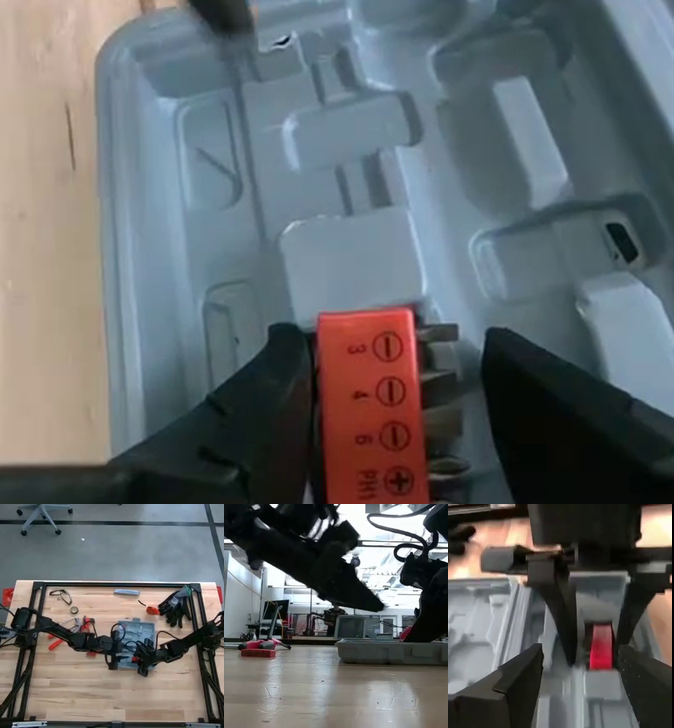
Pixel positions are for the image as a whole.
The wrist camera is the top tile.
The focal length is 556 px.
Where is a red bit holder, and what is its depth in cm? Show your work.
Pixel: (386, 422)
Endpoints: (322, 442), (424, 436)
Apparent span = sqrt((424 - 322)**2 + (442 - 436)**2) = 102 px
Real span ~ 1.8 cm
Distance = focal length * real span / apparent span = 556 * 1.8 / 102 = 9.8 cm
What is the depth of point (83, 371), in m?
0.13
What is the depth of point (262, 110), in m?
0.14
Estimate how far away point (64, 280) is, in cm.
14.1
